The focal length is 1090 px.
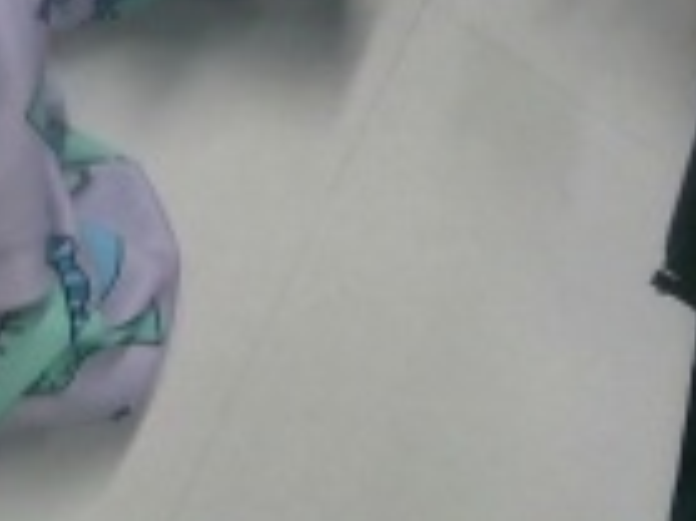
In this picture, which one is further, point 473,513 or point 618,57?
point 618,57

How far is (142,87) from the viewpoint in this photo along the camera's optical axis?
28.1cm

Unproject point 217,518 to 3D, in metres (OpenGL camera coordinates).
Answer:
(-0.028, -0.054, -0.237)

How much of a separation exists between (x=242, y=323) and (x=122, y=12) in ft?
0.27

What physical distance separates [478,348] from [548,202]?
0.06 metres

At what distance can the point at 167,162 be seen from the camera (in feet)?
0.90

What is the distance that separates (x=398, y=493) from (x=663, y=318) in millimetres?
110

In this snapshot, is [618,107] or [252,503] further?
[618,107]

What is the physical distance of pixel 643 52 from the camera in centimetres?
39.5

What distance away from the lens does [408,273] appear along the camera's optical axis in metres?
0.30

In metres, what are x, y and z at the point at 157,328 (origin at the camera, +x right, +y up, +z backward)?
(-0.039, -0.014, -0.224)

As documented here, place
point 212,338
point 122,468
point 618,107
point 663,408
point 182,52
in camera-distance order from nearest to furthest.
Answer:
point 122,468 < point 212,338 < point 182,52 < point 663,408 < point 618,107

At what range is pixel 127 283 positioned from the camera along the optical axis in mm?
217

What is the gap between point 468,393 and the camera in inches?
11.31

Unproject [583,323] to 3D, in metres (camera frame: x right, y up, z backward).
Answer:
(0.060, -0.016, -0.319)

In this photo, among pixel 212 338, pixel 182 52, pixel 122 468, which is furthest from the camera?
pixel 182 52

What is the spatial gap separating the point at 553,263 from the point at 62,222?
0.536 ft

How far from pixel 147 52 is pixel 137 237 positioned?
0.252 feet

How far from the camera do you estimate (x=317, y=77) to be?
1.034 feet

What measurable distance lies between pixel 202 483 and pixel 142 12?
131 millimetres

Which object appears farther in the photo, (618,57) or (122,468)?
(618,57)

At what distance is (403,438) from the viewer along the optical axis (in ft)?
0.89

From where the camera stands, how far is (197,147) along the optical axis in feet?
0.92
